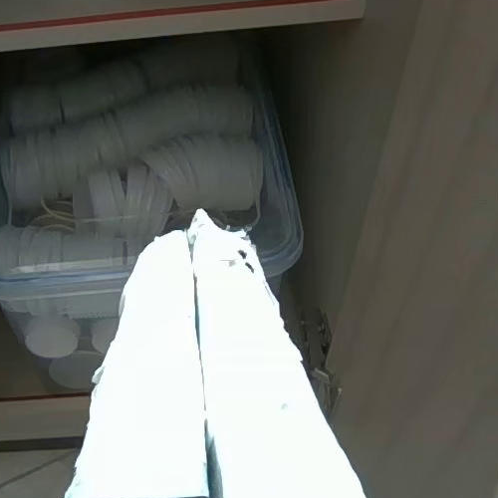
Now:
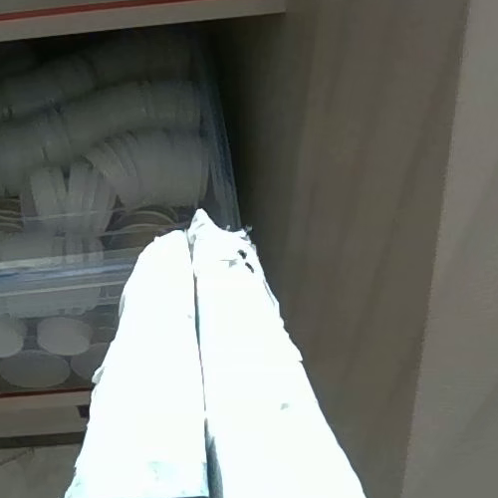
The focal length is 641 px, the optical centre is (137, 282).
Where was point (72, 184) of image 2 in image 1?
[130, 187]
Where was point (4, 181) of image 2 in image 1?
[59, 183]
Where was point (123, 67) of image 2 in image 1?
[174, 72]
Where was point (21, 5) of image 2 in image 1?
[99, 8]
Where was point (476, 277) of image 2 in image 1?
out of view
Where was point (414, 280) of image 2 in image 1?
out of view
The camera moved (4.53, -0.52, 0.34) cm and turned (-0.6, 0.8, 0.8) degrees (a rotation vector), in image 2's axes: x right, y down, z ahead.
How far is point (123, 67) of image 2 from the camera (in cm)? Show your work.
Match in image 1: (174, 72)
Lens distortion: small
With the camera's turn undone = (174, 72) rotated by (0.6, -0.8, -0.8) degrees = (162, 64)
Parallax in x = 162 − 123 = 39 px
Pixels from centre = 162 − 137 = 25 px
Depth = (focal length × move right − pixels from centre × move ahead) / parallax = (641 × 4.53 − 25 × 0.34) / 39 = (2903.73 − 8.5) / 39 = 2895.23 / 39 = 74.2 cm
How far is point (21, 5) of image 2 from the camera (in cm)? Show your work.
Match in image 1: (99, 8)
Lens distortion: small
With the camera's turn undone = (99, 8) rotated by (0.6, -0.8, -0.8) degrees = (86, 0)
Parallax in x = 86 − 21 = 65 px
Pixels from centre = 86 − 137 = -51 px
Depth = (focal length × move right − pixels from centre × move ahead) / parallax = (641 × 4.53 − (-51) × 0.34) / 65 = (2903.73 − (-17.34)) / 65 = 2921.07 / 65 = 44.9 cm
